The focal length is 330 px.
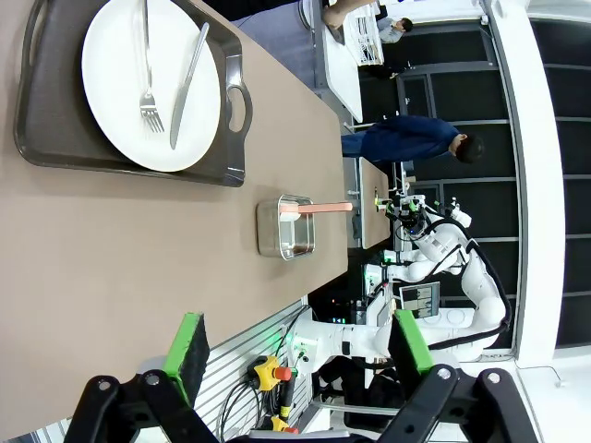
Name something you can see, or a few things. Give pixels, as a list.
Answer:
- pan (284, 230)

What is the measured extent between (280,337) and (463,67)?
4.55 metres

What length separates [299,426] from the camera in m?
1.12

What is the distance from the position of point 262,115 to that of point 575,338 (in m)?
4.98

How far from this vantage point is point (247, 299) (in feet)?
1.98

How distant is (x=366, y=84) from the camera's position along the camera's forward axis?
182.09 inches

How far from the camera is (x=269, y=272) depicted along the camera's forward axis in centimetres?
69.1

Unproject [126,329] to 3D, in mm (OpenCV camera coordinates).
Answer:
(-201, 124, 355)

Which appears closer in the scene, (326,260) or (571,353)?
(326,260)

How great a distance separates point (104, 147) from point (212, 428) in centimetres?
67.5

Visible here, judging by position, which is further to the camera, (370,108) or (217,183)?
(370,108)

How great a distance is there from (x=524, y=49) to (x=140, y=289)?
16.298 feet

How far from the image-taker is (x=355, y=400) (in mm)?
2213

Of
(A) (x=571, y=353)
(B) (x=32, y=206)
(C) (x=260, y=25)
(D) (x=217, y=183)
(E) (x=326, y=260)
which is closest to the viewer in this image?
(B) (x=32, y=206)

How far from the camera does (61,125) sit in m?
0.28

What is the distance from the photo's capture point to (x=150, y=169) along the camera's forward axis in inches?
15.28

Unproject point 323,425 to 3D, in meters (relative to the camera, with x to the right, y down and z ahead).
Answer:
(0.124, 0.847, 1.260)

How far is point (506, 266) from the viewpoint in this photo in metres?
3.90
